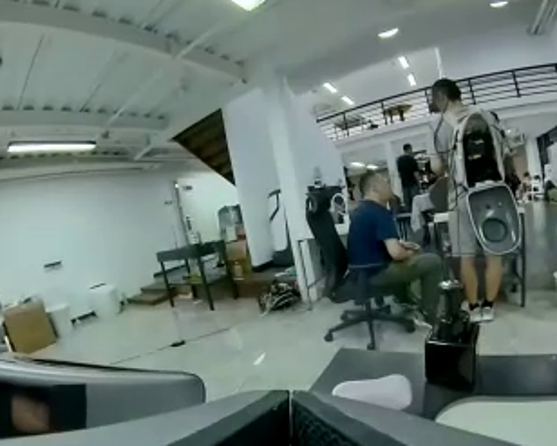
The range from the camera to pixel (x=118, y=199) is 4.90m.
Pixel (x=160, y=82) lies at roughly 3.10m from the camera.
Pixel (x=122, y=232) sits 4.88m from the camera.
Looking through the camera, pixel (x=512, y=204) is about 1.27m away.
